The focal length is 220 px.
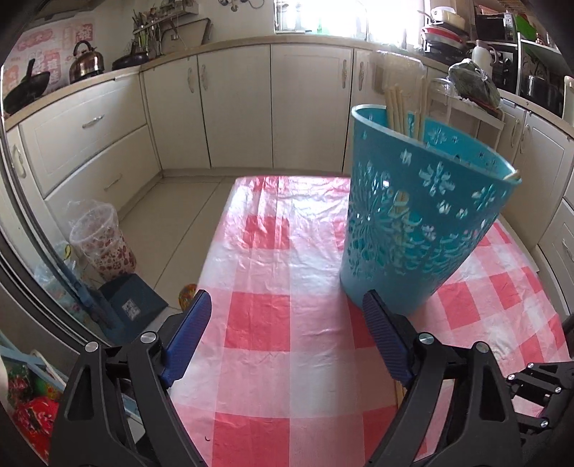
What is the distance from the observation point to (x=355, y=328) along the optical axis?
178 mm

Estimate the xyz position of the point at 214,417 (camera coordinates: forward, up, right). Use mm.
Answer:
(115, -136, -52)

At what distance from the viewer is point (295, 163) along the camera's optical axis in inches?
44.68

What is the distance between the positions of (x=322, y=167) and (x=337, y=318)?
3.441ft

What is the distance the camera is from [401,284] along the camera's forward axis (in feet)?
0.463

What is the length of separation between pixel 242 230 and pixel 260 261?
0.168 feet

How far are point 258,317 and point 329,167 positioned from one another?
106.5 centimetres

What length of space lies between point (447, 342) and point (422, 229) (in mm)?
147

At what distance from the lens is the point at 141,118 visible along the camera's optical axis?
94.1 cm

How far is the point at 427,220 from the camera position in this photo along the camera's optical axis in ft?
0.327

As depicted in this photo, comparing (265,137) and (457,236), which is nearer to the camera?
(457,236)

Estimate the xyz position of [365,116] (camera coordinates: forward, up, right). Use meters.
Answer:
(0.146, 0.090, 0.062)

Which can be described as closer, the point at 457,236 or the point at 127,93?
the point at 457,236

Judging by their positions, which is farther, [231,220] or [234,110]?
[234,110]

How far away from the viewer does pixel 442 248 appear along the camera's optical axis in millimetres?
106

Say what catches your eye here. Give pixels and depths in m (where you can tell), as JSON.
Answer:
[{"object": "red-and-white checked table", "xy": [273, 323], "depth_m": 0.182}, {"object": "blue box", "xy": [133, 305], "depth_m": 0.610}, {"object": "teal cut-out basket", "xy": [420, 216], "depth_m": 0.101}, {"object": "clear bin", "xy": [100, 241]}]

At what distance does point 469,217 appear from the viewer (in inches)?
3.40

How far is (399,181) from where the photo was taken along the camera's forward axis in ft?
0.328
